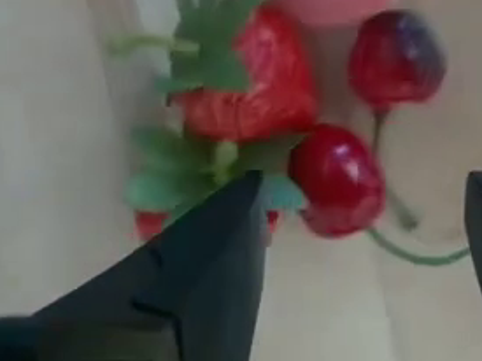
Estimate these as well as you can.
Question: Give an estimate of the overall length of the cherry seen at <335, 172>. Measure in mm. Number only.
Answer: 25

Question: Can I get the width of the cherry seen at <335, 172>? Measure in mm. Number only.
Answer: 18

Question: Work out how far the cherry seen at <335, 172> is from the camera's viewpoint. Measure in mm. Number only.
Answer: 125

